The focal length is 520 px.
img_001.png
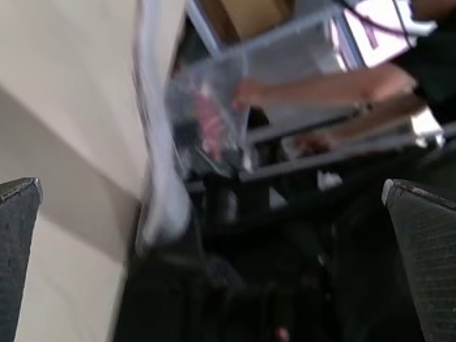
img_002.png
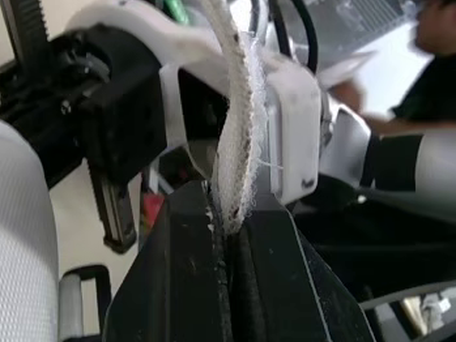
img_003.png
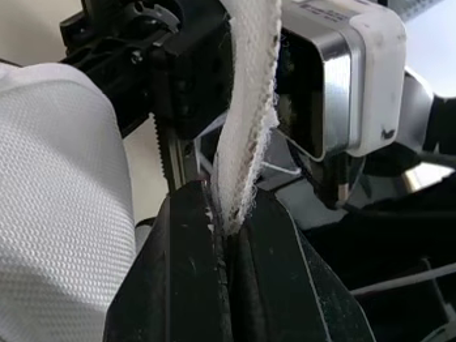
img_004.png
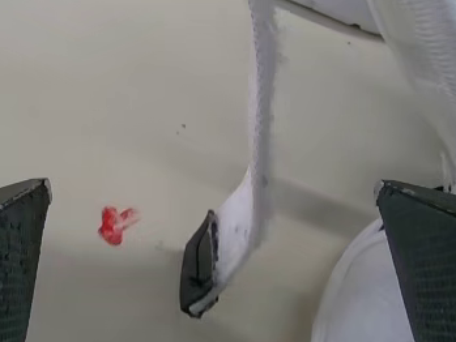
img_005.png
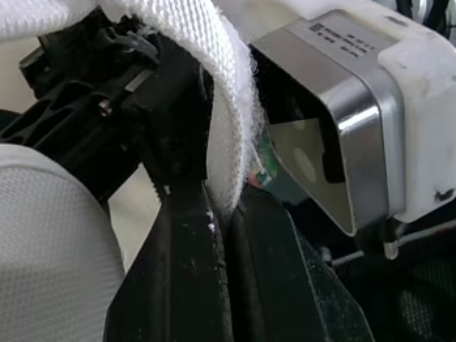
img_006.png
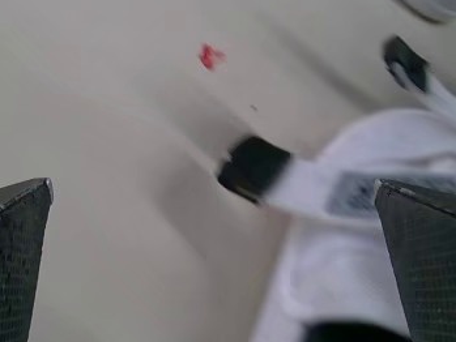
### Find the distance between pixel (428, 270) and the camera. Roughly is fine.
Approximately 3 in.

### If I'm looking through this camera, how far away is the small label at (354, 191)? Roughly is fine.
Approximately 6 in.

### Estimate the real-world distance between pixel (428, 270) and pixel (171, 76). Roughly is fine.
Approximately 5 in.

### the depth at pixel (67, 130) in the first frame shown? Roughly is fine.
Approximately 5 in.

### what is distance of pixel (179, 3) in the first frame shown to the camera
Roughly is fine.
Approximately 9 in.

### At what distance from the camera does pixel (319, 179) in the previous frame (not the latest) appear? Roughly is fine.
Approximately 5 in.

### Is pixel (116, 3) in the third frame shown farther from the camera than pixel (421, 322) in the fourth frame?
Yes.

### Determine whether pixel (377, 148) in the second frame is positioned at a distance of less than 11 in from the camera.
No.

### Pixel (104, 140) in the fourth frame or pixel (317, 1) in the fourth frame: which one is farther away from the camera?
Pixel (317, 1) in the fourth frame.

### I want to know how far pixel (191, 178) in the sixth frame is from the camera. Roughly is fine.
Approximately 6 in.

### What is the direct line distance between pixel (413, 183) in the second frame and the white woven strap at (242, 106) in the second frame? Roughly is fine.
Approximately 12 in.

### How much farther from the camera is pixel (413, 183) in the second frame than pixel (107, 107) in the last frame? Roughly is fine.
8 in.

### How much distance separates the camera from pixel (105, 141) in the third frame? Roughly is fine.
Approximately 6 in.

